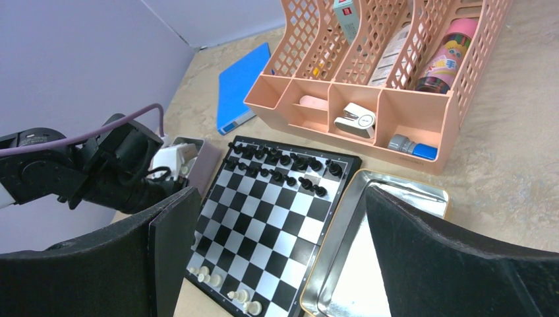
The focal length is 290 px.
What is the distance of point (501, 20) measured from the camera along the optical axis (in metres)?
0.39

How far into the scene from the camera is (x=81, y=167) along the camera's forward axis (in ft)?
1.11

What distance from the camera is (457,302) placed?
0.07m

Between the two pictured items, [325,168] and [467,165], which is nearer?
[467,165]

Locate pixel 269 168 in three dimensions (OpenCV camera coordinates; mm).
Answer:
(-28, 9, 506)

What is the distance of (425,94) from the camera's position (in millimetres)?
330

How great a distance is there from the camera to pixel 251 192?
503 millimetres

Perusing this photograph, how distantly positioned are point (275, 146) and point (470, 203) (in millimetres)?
310

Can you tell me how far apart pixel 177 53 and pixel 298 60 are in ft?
1.68

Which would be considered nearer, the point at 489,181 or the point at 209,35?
the point at 489,181

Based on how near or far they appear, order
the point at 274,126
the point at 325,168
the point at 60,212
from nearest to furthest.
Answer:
the point at 325,168, the point at 274,126, the point at 60,212

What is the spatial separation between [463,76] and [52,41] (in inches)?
32.86

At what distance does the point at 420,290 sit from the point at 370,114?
13.26 inches

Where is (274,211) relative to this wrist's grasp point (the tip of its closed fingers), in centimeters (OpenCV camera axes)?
(-1.5, 6.2, 31.0)

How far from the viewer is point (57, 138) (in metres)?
0.33

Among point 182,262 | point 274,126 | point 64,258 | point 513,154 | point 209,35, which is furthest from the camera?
point 209,35

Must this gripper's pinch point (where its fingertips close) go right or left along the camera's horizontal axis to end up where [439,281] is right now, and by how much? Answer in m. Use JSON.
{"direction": "right", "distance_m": 0.045}

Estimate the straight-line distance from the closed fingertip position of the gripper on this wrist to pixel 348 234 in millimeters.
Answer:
266

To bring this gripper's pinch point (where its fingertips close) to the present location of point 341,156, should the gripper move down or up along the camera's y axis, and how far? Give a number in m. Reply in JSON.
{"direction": "up", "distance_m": 0.026}

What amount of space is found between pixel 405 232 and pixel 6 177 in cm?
38.0

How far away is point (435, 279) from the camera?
0.08 metres

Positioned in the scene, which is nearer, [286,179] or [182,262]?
[182,262]

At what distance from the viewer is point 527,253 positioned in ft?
0.20

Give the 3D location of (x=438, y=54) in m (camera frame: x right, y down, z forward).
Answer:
(0.212, -0.149, 0.390)

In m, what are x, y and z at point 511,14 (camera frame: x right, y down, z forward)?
(0.327, -0.215, 0.409)

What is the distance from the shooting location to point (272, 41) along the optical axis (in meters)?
0.72

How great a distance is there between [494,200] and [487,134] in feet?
0.28
